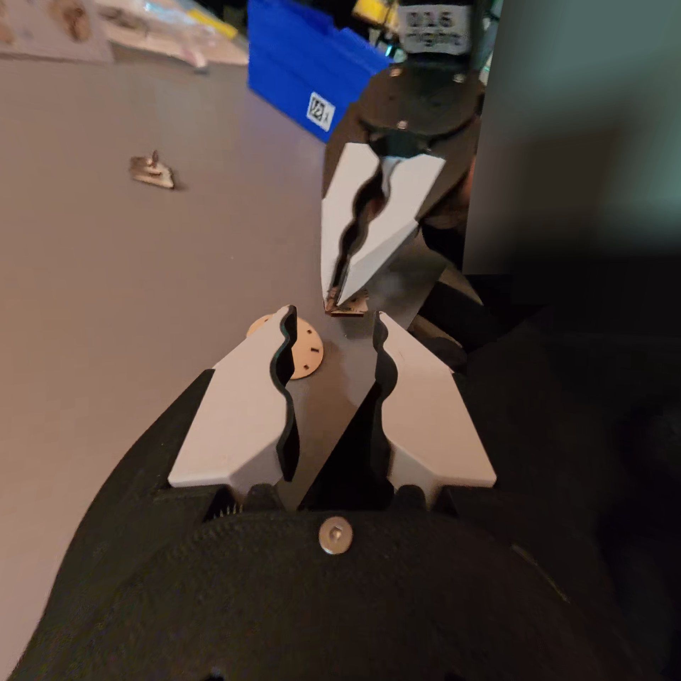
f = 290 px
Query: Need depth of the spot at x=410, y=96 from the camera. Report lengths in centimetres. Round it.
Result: 17 centimetres.
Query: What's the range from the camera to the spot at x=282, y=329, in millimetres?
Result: 114 millimetres.
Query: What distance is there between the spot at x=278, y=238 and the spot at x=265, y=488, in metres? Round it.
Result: 0.24 metres.
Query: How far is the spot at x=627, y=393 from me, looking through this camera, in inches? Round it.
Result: 6 inches.
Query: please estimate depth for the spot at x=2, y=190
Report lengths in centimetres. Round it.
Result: 18 centimetres.
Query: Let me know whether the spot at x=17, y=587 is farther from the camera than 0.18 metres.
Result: Nope.
